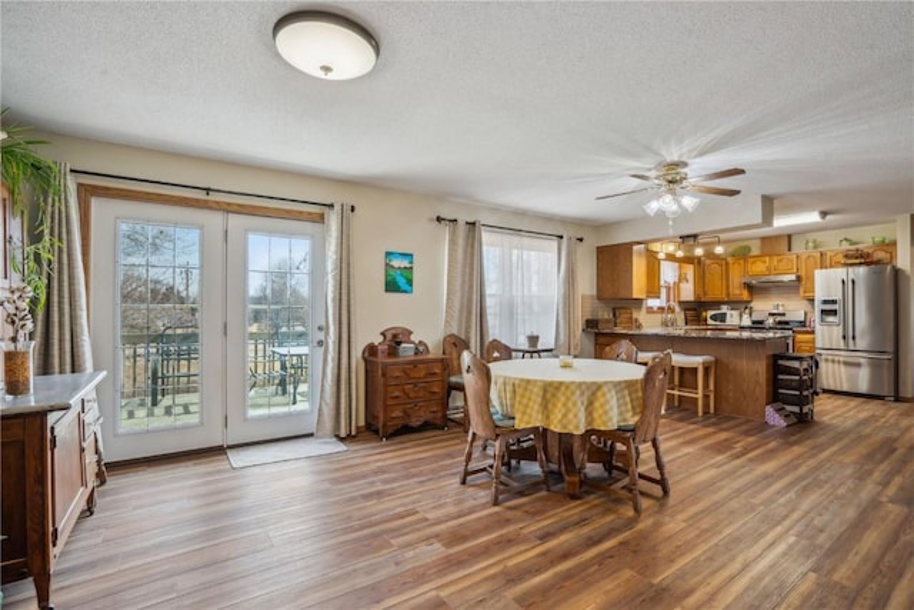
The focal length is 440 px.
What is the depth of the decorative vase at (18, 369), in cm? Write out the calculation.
Opposite edges: (18, 342), (18, 396)
Physical span ≈ 24.5 cm
Span in the image = 396 − 342 = 54 px
Depth = focal length × physical span ÷ span in the image = 440 × 24.5 ÷ 54 = 199.6 cm
